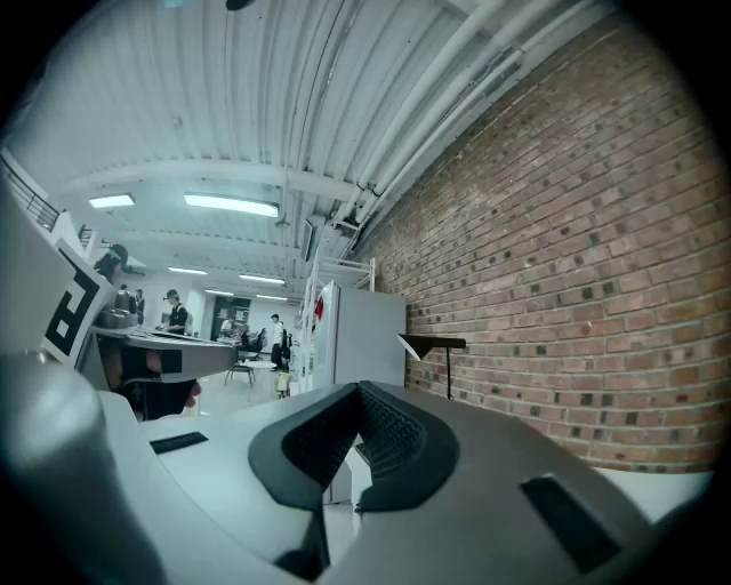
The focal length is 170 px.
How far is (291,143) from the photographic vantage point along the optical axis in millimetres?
1286

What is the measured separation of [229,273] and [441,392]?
5093 mm

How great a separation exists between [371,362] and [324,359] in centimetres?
28.1

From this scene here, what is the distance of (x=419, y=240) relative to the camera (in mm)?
1242

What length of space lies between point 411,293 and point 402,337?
62.9cm

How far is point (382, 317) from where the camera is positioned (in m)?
1.096

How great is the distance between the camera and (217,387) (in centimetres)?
234.8

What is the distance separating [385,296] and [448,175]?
965 millimetres

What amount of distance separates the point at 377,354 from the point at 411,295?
1.677 ft

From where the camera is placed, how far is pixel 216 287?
13.379 feet

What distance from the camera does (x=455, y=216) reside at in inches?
36.93

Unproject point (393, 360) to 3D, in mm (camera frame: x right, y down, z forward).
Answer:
(191, 423, 1066)

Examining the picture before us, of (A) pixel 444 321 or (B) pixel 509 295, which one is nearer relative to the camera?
(B) pixel 509 295

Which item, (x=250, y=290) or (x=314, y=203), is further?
(x=250, y=290)

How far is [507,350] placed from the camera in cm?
58.5

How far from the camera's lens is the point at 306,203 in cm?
215.4

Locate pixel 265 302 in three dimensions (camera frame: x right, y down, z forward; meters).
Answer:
(-2.853, 0.211, 4.628)

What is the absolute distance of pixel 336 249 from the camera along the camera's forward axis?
8.826 feet

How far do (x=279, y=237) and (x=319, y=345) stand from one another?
255.3cm

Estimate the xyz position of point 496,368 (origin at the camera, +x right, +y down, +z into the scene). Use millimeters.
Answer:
(578, 321, 613)

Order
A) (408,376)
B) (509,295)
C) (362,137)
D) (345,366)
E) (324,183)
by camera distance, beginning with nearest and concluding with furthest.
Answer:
(509,295)
(345,366)
(408,376)
(362,137)
(324,183)

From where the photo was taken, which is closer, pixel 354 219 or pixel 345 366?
pixel 345 366

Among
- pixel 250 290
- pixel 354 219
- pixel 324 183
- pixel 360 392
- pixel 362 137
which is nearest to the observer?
pixel 360 392
